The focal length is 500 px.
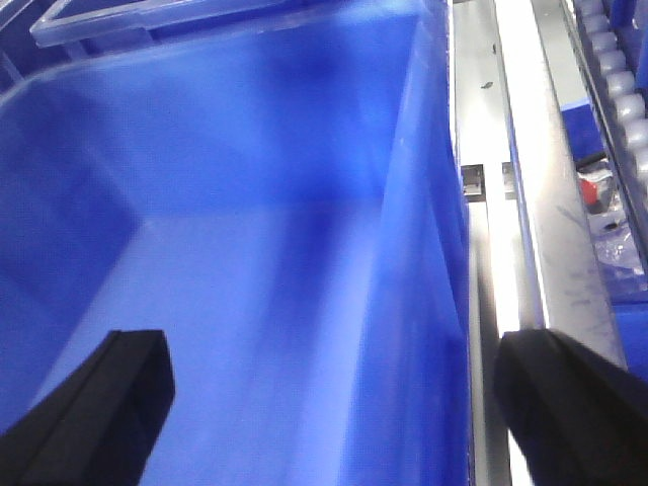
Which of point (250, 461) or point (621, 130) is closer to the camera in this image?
point (250, 461)

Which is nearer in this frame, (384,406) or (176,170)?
(384,406)

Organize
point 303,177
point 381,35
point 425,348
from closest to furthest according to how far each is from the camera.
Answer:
1. point 425,348
2. point 381,35
3. point 303,177

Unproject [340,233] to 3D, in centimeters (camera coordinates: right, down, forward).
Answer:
(1.3, 0.5, 40.9)

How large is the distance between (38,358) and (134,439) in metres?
0.363

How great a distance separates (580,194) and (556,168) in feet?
0.094

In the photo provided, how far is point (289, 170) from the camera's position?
41.8cm

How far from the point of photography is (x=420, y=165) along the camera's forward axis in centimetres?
20.5

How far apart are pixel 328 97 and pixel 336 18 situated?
0.054 metres

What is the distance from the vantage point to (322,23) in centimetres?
31.5

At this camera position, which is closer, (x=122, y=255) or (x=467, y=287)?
(x=467, y=287)

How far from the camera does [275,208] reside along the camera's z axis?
1.479 ft

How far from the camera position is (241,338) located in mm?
371

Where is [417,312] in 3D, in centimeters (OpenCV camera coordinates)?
(3.4, 3.1, 18.5)

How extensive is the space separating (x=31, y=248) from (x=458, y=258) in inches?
12.80

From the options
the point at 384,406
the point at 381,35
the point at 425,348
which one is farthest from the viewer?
the point at 381,35

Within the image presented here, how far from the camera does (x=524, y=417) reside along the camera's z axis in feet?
0.319

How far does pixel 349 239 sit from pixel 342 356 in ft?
0.334

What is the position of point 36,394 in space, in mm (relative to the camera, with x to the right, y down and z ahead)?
(-221, 128, 388)

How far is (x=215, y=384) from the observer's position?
1.151 ft

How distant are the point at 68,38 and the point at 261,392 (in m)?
0.437

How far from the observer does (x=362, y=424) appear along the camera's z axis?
13.4 centimetres

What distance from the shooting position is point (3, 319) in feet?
1.211
